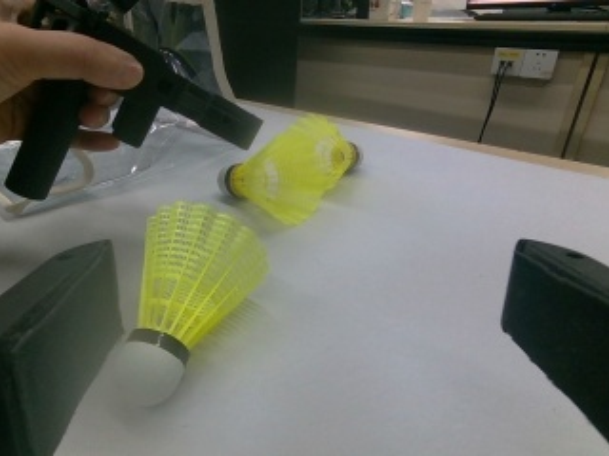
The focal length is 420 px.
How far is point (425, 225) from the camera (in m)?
0.292
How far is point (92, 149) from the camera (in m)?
0.263
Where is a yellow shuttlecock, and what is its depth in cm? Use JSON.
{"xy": [204, 270], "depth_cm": 18.5}
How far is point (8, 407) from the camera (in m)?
0.054
